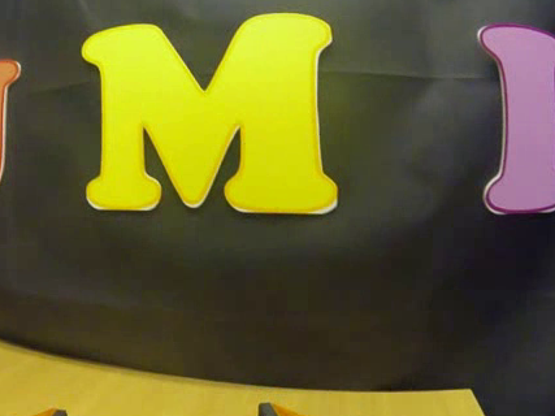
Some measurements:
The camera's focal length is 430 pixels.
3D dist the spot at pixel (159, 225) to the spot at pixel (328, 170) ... 0.244m
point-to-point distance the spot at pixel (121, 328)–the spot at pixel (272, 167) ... 0.378m
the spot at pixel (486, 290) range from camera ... 0.556m
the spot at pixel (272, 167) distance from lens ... 0.530m
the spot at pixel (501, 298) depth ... 0.558m
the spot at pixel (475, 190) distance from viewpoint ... 0.515m
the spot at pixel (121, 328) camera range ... 0.611m
